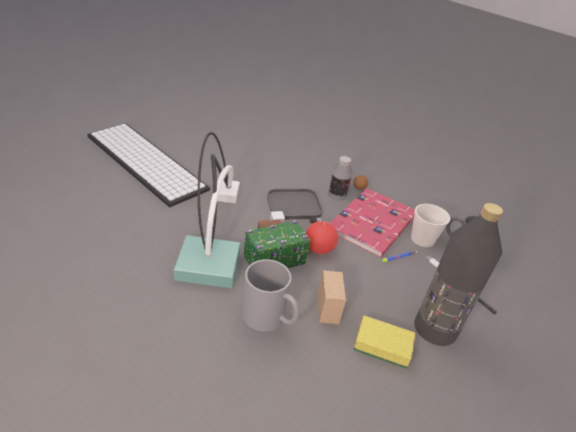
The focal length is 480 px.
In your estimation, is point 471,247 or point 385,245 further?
point 385,245

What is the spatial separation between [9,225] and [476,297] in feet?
3.34

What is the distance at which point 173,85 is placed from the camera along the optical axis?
1.80 m

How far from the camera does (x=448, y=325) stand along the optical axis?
3.076 feet

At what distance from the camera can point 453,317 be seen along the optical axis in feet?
3.03

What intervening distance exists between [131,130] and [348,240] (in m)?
0.76

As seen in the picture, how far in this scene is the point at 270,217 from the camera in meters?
1.22

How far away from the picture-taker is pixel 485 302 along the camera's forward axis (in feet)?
3.53

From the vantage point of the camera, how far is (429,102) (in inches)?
76.40

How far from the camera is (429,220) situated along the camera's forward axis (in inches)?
48.80

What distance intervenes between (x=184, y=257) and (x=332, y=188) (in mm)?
475

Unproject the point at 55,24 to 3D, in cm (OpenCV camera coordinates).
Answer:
(-107.1, -88.1, 216.8)

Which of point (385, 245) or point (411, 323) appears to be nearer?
point (411, 323)

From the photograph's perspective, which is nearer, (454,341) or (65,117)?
(454,341)

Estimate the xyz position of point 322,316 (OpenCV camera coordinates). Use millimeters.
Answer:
(69, 201, 970)

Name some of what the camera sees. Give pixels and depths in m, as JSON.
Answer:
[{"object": "bottle", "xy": [460, 278], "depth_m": 0.868}, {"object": "box", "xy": [331, 297], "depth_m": 0.940}, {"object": "mug", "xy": [265, 303], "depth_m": 0.897}, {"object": "cup", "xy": [427, 230], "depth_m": 1.176}]

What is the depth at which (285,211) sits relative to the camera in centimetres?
125.8

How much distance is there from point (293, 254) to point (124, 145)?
0.66m
